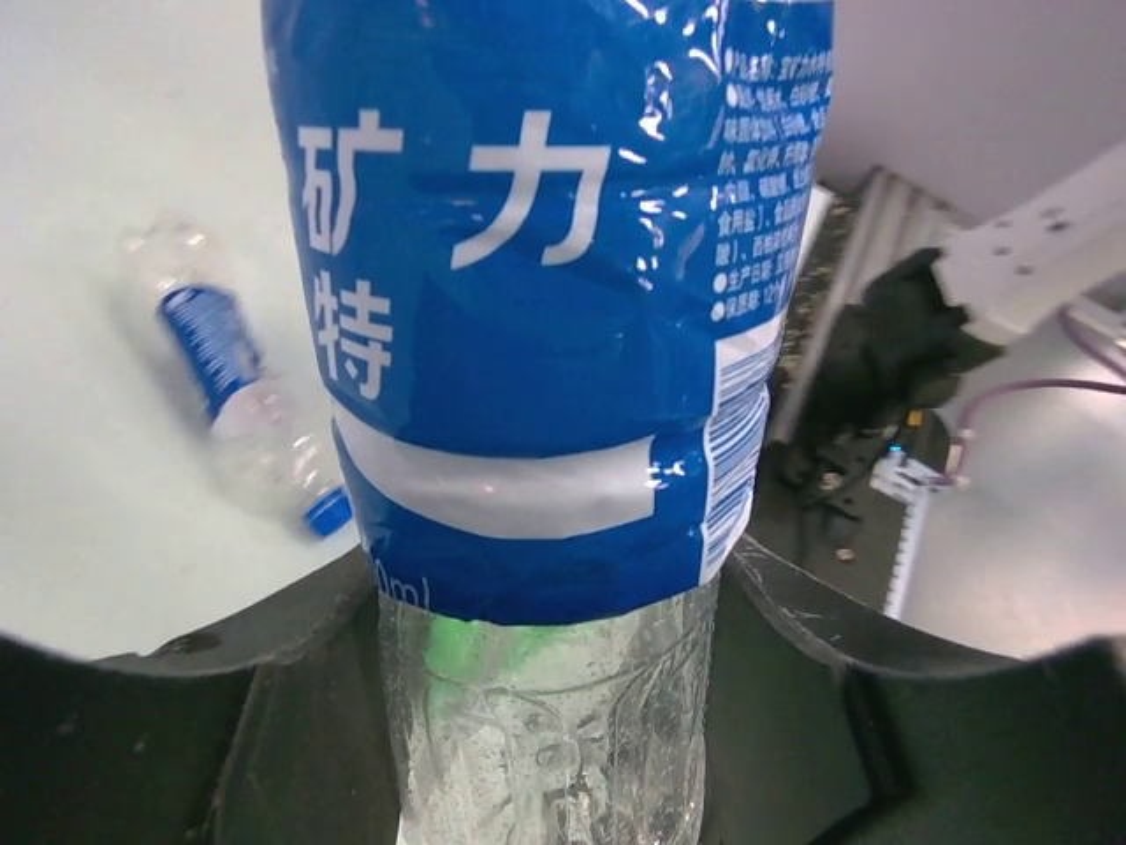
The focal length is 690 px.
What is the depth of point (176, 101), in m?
0.550
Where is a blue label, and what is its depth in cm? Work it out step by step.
Location: (201, 315)
Edges: (186, 359), (246, 330)
Size in the image = √((246 − 186)² + (359 − 330)²) = 67 px
Physical size ≈ 3.8 cm
Depth = focal length × physical size ÷ size in the image = 690 × 3.8 ÷ 67 = 39.1 cm
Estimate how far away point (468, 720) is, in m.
0.102
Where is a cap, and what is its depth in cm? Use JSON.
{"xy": [329, 511], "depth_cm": 41.2}
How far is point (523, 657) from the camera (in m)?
0.094
